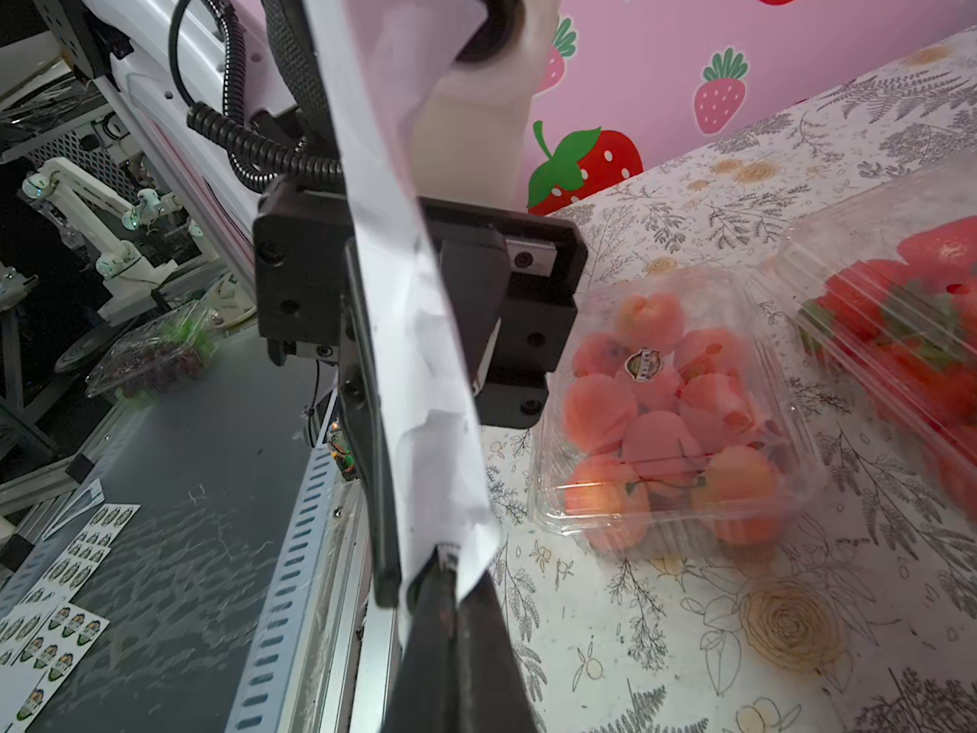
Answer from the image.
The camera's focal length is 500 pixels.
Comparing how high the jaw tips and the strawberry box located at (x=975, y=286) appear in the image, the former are lower.
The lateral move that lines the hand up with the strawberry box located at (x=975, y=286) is 25 centimetres right.
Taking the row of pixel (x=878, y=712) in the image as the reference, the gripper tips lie above it.
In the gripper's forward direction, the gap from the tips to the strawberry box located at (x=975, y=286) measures 16 centimetres.
